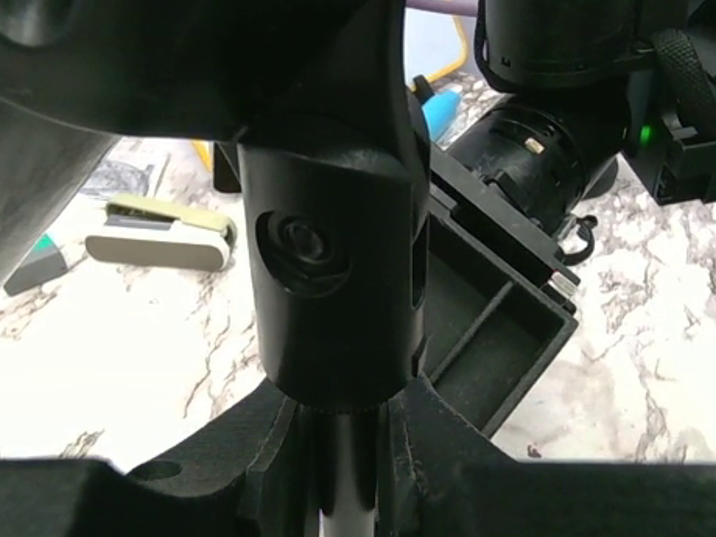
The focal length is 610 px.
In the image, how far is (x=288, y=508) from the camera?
0.264 ft

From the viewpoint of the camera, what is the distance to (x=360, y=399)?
0.086 metres

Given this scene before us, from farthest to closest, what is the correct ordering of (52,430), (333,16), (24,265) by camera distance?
(24,265), (52,430), (333,16)

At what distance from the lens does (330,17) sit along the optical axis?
2.45 inches

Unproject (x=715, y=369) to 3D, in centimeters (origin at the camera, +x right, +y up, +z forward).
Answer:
(24.7, -7.0, 40.9)

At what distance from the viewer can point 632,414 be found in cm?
38.1

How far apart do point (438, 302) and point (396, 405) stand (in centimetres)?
10.0

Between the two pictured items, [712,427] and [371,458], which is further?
[712,427]

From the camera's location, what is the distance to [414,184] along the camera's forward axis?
2.83 inches

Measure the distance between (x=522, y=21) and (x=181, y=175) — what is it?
395mm

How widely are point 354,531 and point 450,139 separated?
53.8 centimetres

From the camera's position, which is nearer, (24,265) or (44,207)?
(44,207)

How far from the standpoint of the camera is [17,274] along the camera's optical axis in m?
0.432

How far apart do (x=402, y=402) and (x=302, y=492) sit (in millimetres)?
21

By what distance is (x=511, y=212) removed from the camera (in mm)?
203

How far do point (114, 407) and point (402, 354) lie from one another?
0.337 m

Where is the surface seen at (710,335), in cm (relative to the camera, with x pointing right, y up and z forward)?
(25.7, -4.9, 43.2)

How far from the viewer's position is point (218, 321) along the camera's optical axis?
1.404 ft

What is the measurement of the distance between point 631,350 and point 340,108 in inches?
16.04

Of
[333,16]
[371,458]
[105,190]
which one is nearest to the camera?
[333,16]

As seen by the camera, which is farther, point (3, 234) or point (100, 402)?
point (100, 402)

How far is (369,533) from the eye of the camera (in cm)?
11.2

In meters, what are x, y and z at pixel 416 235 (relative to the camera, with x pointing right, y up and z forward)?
(0.007, 0.004, 0.076)
